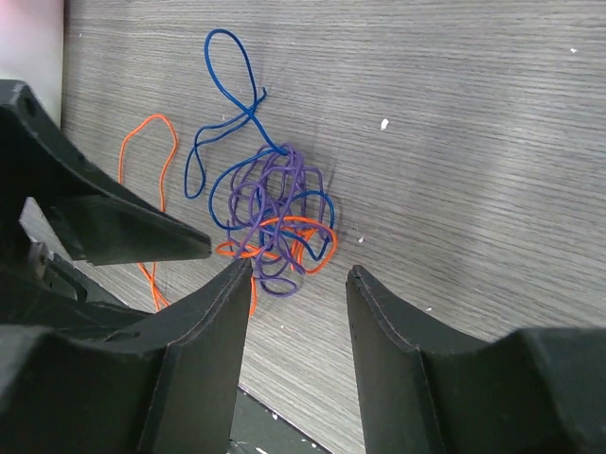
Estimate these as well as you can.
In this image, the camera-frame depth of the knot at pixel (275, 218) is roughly 21.5 cm.
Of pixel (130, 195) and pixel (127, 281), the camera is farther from pixel (127, 281).
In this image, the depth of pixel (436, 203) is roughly 17.9 cm.
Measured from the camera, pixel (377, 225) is 19.5 cm away.
